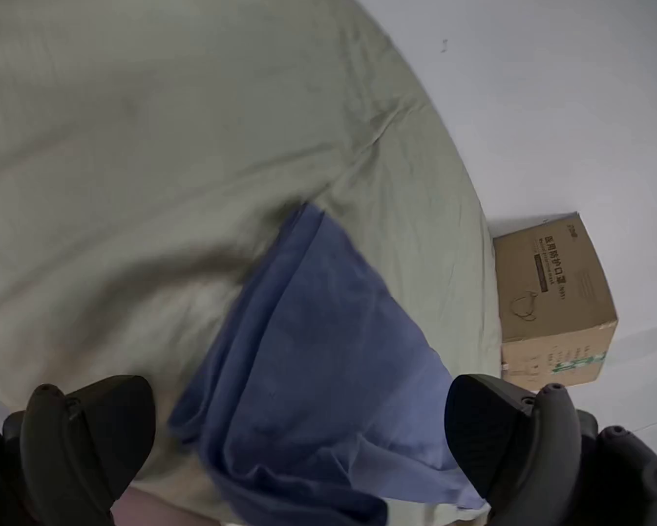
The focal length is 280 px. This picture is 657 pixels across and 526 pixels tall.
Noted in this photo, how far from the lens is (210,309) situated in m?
0.113

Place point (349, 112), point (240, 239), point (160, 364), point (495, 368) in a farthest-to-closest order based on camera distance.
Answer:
point (495, 368) → point (349, 112) → point (240, 239) → point (160, 364)

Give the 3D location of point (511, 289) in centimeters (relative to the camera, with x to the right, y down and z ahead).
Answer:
(78.1, 11.9, 102.9)

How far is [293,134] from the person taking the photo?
0.190 metres

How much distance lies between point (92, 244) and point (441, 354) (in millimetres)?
370

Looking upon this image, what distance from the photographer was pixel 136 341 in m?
0.084

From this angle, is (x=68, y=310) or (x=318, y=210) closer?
(x=68, y=310)

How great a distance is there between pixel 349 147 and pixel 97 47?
0.726 feet

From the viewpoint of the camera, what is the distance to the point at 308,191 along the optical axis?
18.6 centimetres

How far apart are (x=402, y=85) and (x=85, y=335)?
71.7 centimetres

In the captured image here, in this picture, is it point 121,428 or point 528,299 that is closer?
point 121,428

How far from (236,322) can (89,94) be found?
134mm

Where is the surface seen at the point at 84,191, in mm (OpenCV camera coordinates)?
(-94, -27, 77)

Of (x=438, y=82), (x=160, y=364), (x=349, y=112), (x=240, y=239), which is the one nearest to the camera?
(x=160, y=364)

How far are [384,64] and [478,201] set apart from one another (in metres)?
0.821

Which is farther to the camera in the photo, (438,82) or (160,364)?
(438,82)

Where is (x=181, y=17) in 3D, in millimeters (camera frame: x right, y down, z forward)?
(-102, -179, 128)

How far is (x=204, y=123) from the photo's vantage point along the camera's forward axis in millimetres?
131

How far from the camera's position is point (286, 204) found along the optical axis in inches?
6.56

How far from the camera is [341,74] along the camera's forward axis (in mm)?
299

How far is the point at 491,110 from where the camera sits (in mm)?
862

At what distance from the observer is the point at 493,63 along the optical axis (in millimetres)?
726
